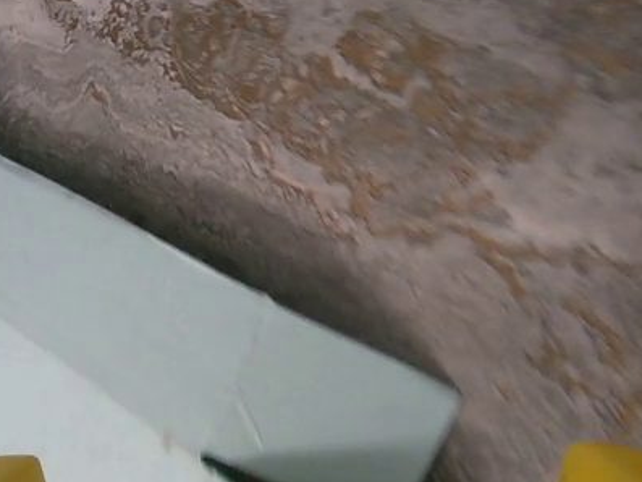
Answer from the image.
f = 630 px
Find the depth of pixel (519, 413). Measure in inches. 5.1 inches
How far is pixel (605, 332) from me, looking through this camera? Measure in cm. 12.1 centimeters
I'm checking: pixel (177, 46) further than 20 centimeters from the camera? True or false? false
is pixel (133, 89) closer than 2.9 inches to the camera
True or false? false
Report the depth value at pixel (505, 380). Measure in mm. 130 millimeters
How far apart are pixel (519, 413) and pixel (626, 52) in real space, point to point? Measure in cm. 7.2 centimeters
